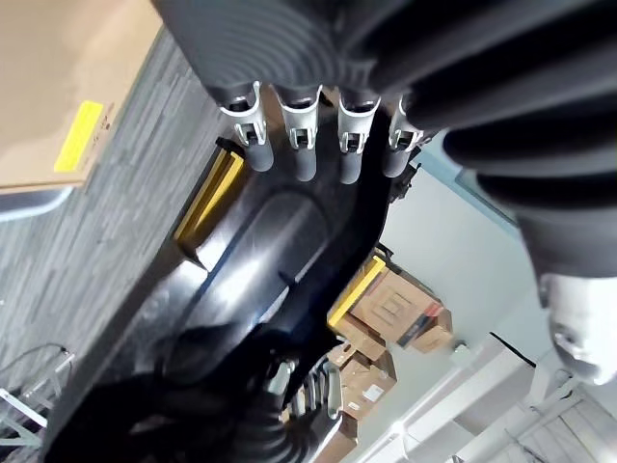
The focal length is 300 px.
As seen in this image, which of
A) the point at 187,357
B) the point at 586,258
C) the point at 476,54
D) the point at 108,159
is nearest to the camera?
the point at 476,54

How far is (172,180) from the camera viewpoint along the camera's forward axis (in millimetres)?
1597

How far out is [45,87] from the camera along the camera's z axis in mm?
267

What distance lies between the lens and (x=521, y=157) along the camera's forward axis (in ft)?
0.222

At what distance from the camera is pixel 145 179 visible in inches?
54.98

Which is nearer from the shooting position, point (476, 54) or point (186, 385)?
point (476, 54)

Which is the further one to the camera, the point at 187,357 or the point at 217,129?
the point at 217,129

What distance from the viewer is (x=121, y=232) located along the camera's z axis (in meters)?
1.492

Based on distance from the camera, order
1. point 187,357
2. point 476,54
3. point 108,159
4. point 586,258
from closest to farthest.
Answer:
point 476,54, point 586,258, point 187,357, point 108,159

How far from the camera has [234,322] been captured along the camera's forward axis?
284 mm

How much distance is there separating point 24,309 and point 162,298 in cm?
143.0

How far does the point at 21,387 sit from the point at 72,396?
1.927 meters

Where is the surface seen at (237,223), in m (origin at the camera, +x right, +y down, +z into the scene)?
(-0.061, -0.020, 0.238)

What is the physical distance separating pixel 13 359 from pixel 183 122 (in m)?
1.292

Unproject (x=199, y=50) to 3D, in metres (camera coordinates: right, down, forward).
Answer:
(-0.027, -0.047, 0.071)

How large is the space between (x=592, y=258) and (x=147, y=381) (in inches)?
11.74

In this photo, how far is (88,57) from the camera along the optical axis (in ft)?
0.939

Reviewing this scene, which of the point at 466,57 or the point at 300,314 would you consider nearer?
the point at 466,57

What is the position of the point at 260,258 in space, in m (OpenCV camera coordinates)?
(-0.049, 0.009, 0.275)

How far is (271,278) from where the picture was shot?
0.959ft

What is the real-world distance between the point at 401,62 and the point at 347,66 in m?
0.017

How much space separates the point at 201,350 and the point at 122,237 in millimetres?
1533

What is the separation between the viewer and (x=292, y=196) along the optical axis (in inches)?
10.38
